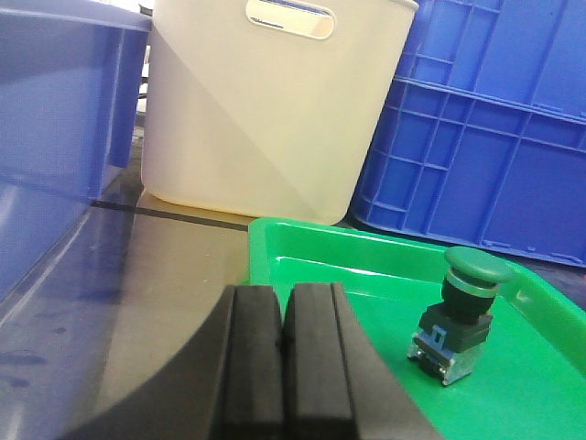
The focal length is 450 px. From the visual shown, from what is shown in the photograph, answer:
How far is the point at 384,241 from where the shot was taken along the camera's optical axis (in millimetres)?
396

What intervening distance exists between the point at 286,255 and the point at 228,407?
313 mm

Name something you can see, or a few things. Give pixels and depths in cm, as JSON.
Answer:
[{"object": "green button", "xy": [462, 313], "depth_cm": 26.1}, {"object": "green tray", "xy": [302, 248], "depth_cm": 38.6}]

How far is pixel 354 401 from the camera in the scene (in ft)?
0.228

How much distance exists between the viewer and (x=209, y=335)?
8.6 centimetres

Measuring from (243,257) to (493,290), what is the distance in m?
0.194

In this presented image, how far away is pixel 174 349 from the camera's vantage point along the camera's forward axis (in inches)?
9.95

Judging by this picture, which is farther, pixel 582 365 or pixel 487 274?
pixel 582 365

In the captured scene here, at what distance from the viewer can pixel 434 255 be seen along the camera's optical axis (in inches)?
15.86

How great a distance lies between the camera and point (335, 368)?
78 millimetres

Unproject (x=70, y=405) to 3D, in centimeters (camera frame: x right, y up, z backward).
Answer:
(-9.3, -9.0, -20.1)

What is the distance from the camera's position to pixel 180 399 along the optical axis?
6.7 centimetres

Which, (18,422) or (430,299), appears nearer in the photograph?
(18,422)

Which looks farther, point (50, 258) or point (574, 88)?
point (574, 88)

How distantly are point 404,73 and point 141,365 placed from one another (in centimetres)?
36.5

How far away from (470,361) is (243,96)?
27.5 centimetres

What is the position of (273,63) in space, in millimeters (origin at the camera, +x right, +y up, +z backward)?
(-8, 122, -398)

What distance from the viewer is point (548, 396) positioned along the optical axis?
0.282m
